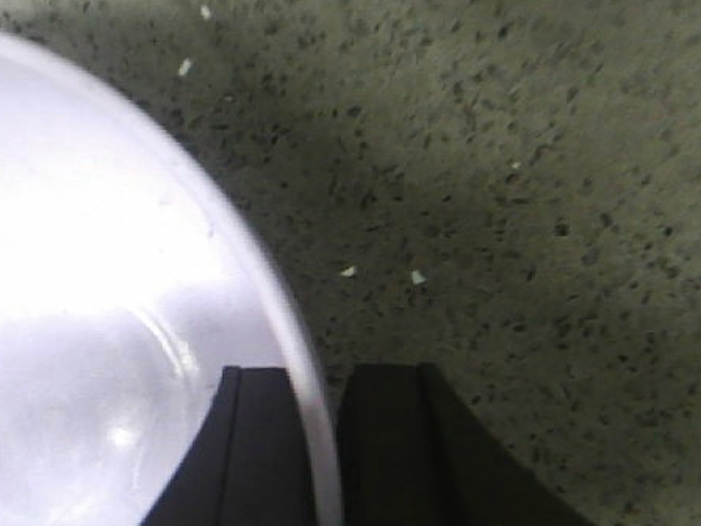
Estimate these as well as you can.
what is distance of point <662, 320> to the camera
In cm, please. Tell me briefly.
The range from the camera to point <662, 320> is 15.3 cm.
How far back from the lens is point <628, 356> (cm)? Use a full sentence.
Seen from the camera, point <628, 356> lies at a depth of 15.3 cm.
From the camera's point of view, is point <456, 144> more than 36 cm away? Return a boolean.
False
